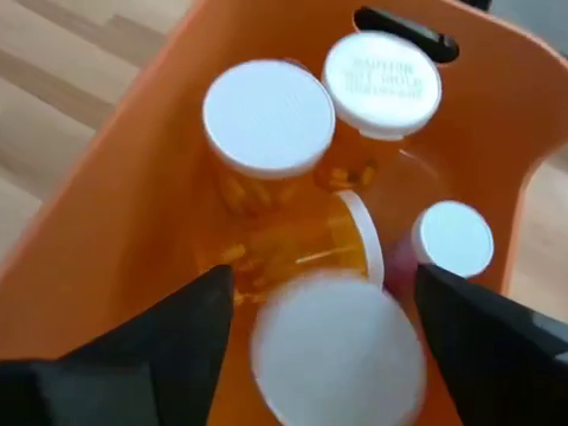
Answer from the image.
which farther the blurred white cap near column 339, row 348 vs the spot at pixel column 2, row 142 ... spot at pixel column 2, row 142
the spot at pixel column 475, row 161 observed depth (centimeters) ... 18.6
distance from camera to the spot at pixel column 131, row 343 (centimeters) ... 6.3
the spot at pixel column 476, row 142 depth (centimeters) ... 18.2
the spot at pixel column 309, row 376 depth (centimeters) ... 10.2
